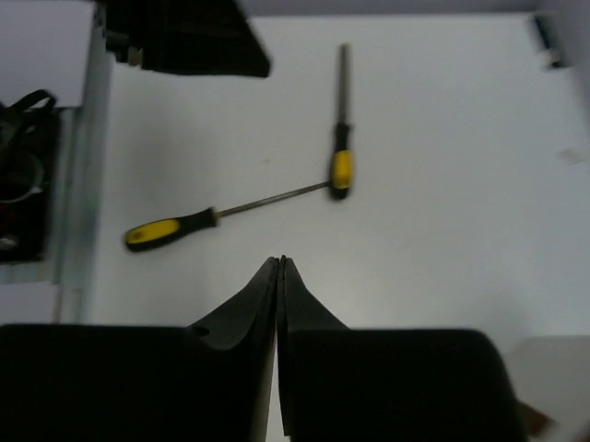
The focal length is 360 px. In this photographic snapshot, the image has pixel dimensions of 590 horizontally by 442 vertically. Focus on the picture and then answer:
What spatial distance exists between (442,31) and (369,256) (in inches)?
15.08

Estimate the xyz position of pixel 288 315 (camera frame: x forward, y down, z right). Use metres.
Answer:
(0.089, 0.022, -0.002)

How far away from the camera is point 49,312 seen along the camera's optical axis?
1.274 feet

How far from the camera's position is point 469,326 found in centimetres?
41.9

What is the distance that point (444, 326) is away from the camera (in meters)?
0.417

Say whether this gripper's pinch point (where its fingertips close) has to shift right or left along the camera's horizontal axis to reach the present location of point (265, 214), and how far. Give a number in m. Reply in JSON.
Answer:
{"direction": "left", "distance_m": 0.030}

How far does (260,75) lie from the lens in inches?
9.18

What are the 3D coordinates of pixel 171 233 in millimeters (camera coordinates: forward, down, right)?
(406, 8, -139)

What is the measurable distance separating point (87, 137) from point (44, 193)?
88 mm

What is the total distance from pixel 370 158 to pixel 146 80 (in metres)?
0.325

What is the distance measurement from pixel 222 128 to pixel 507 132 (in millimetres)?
396

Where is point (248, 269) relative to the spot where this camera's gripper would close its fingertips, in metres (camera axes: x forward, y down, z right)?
(0.274, 0.034, -0.048)

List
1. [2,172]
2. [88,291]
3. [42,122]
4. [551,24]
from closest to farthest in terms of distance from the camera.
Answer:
[2,172] → [88,291] → [42,122] → [551,24]

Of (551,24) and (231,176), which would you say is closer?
(231,176)

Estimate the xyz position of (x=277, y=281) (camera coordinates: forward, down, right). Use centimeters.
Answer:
(11.7, 1.8, -0.6)

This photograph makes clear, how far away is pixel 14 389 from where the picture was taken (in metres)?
0.031

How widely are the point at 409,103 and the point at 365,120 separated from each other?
0.072 meters

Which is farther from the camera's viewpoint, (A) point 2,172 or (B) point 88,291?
(B) point 88,291

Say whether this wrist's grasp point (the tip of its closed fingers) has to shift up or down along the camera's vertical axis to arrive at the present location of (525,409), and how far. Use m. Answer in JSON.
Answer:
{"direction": "down", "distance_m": 0.140}

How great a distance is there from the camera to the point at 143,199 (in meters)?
0.440

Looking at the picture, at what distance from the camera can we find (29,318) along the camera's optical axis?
385 mm

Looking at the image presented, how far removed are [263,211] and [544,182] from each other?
1.246 feet

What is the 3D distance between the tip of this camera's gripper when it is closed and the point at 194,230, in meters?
0.295

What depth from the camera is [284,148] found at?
474mm

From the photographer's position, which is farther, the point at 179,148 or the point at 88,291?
the point at 179,148

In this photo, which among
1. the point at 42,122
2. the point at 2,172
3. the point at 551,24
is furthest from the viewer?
the point at 551,24

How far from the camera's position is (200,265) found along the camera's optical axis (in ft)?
1.381
